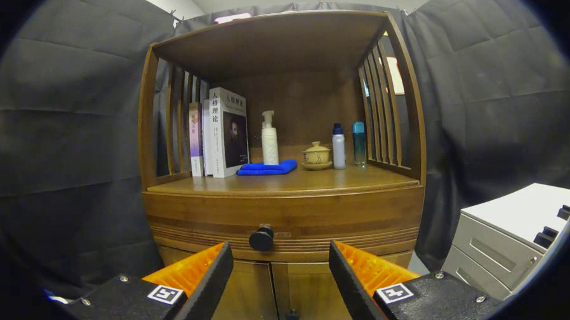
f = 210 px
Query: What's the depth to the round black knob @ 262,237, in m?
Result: The round black knob @ 262,237 sits about 0.291 m away.
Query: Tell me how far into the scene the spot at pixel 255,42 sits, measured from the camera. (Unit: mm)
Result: About 421 mm.
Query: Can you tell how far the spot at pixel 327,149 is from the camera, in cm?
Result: Maybe 55.1 cm.
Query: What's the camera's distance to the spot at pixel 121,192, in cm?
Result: About 75.1 cm from the camera.
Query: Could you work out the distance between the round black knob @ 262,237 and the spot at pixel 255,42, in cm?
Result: The distance is about 47.7 cm.
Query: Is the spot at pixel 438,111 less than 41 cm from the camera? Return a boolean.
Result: False
